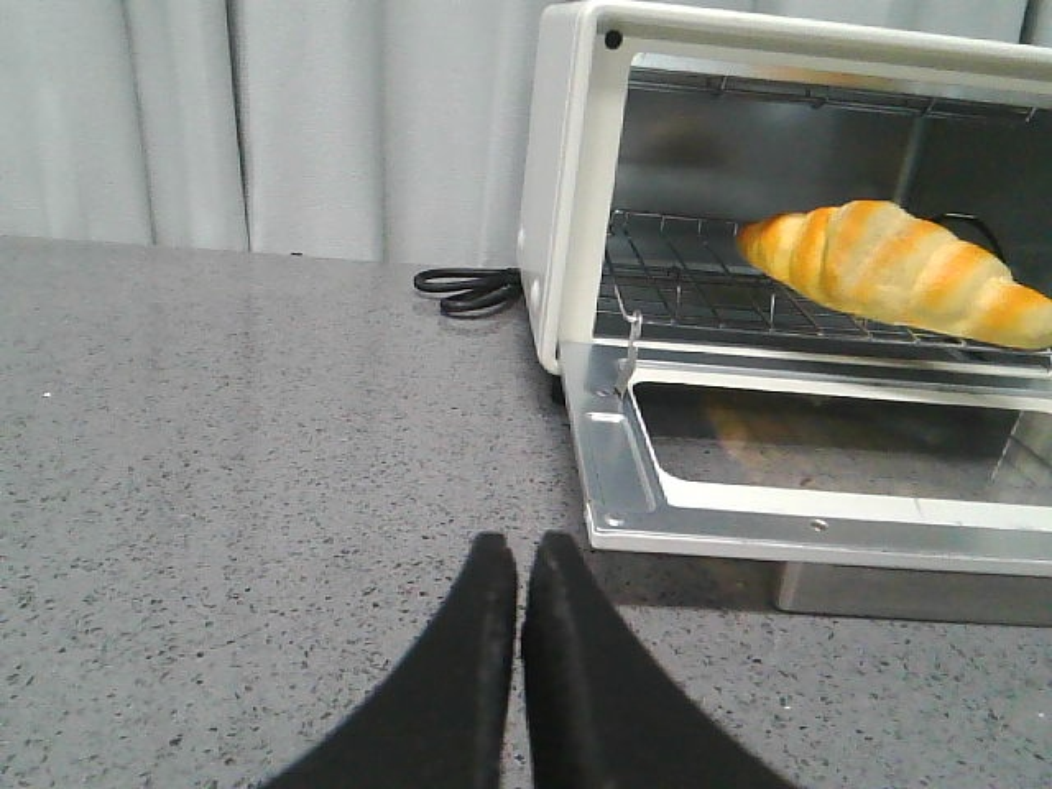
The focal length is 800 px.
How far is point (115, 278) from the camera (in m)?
0.56
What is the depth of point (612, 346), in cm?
41.5
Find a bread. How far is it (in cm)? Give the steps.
Position in the image: (863, 258)
Edge pixels: (886, 320), (912, 217)
Apparent size = sqrt((912 - 886)**2 + (320 - 217)**2) = 106 px
Actual size ~ 5.2 cm
Depth = focal length * actual size / apparent size = 800 * 5.2 / 106 = 39.2 cm
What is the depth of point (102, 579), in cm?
28.1
